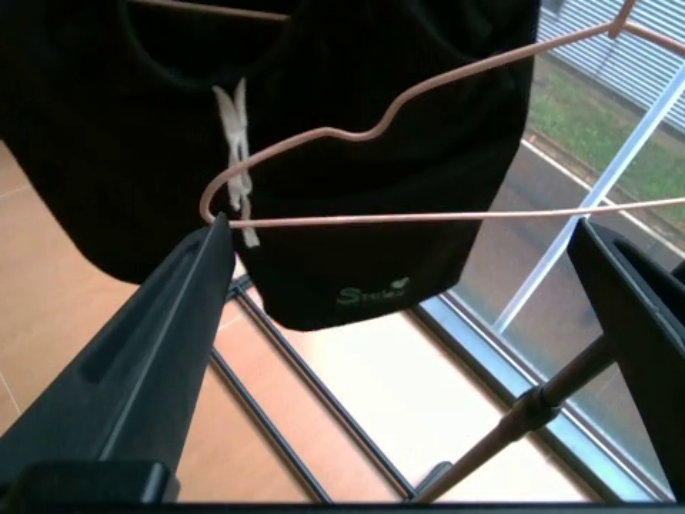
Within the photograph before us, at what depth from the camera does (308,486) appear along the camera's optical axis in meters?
1.144

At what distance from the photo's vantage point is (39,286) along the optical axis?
1386mm

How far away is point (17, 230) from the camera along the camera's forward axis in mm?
1496

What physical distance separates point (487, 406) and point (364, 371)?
1.086ft

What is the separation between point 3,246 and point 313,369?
1037 millimetres

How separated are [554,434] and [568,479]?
0.342 ft

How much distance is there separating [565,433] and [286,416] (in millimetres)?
710

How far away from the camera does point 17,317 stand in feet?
4.300

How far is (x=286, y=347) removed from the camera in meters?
1.298

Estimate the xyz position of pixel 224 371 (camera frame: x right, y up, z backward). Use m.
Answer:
(-0.322, -0.316, -1.284)

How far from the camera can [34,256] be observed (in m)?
1.447

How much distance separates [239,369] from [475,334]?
25.94 inches

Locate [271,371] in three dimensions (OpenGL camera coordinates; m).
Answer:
(-0.193, -0.316, -1.279)

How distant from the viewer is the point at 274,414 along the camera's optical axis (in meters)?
1.227

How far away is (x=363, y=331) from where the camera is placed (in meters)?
1.290

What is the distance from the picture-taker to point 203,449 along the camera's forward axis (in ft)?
3.830

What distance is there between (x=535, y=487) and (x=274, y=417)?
67.2 cm

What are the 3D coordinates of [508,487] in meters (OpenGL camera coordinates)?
(0.401, -0.556, -1.082)
